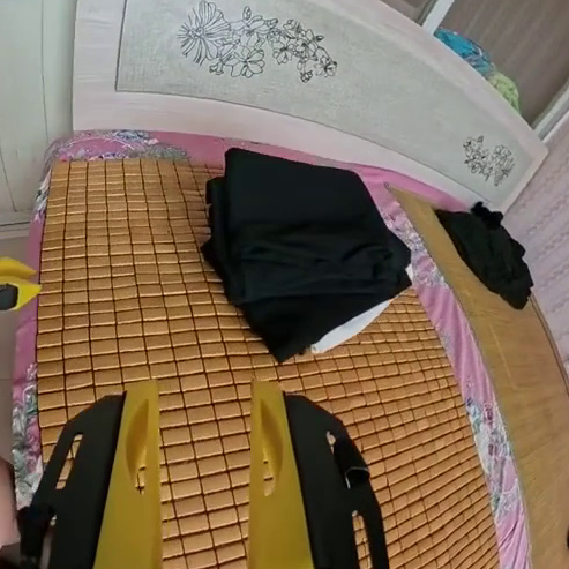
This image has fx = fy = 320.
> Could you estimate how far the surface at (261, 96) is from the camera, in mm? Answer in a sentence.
The camera's distance to the surface at (261, 96) comes out to 755 mm.
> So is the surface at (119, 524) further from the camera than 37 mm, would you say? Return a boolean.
True
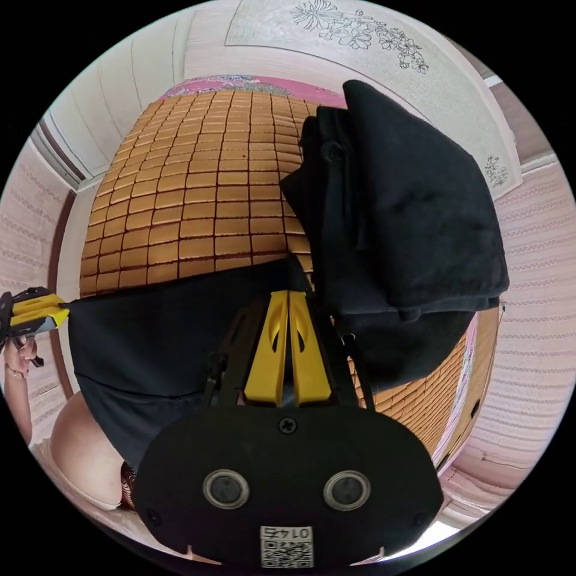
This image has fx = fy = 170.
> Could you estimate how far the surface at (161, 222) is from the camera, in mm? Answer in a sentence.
The camera's distance to the surface at (161, 222) comes out to 161 mm.
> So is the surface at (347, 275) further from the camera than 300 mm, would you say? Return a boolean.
False
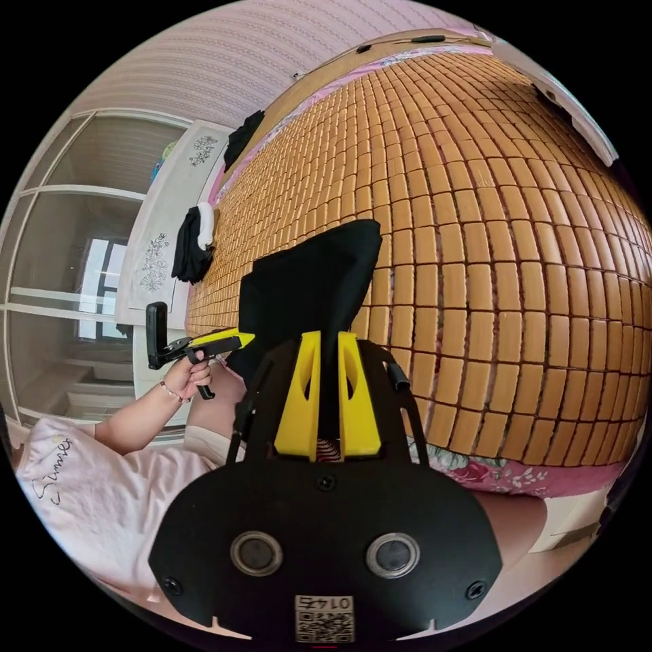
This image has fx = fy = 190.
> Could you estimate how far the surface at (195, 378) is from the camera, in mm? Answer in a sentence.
The camera's distance to the surface at (195, 378) comes out to 271 mm.
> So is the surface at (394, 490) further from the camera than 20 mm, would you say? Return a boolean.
True
